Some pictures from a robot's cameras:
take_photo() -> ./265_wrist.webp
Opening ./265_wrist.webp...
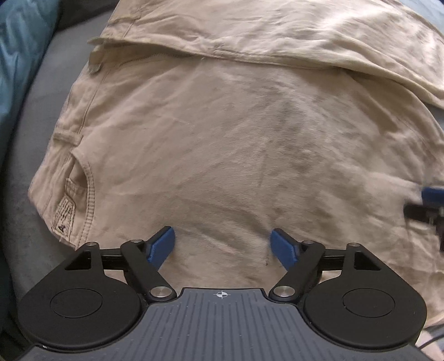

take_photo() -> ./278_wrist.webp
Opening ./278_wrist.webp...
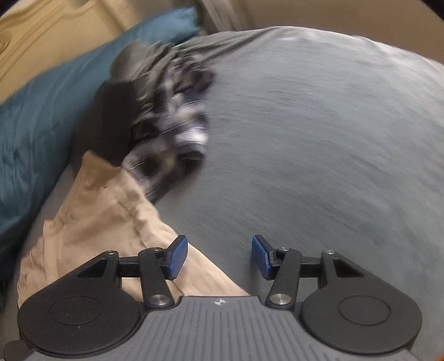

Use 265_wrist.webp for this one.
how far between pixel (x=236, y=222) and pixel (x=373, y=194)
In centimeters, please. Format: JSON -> {"value_cm": 12.3}
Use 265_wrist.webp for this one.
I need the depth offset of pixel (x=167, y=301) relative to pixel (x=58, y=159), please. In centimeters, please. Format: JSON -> {"value_cm": -11.9}
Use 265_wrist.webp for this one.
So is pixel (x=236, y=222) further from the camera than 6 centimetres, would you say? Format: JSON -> {"value": true}
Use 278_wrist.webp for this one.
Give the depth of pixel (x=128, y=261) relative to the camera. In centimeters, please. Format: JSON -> {"value_cm": 8.7}
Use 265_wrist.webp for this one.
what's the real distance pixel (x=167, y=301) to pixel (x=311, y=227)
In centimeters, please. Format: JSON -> {"value_cm": 13.0}
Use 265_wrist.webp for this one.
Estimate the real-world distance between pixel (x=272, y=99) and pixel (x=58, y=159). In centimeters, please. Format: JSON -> {"value_cm": 22.7}
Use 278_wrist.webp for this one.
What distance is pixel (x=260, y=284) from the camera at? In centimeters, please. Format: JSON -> {"value_cm": 16.9}
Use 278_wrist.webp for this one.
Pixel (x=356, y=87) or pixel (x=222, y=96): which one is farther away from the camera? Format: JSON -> {"value": "pixel (x=222, y=96)"}
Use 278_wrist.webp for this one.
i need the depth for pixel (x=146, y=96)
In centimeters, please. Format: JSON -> {"value_cm": 27.1}
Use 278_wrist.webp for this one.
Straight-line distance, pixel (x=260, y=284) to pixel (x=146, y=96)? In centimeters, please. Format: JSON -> {"value_cm": 28.3}
